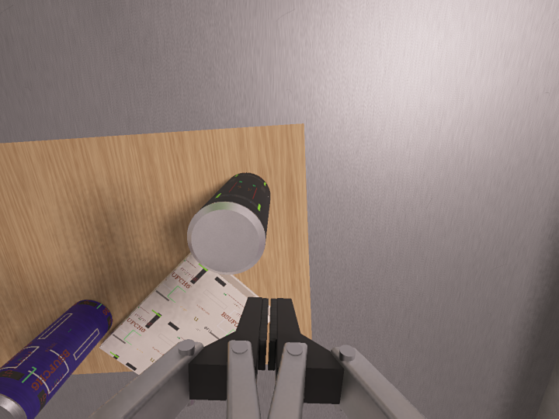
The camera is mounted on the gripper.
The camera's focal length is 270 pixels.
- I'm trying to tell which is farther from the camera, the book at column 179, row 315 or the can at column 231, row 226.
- The book.
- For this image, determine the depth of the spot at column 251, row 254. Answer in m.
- 0.184 m.
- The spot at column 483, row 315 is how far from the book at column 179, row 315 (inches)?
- 15.2 in.
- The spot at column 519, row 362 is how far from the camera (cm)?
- 37.9 cm.
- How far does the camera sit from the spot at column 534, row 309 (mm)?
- 355 mm.
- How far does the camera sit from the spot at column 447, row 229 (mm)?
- 324 mm.
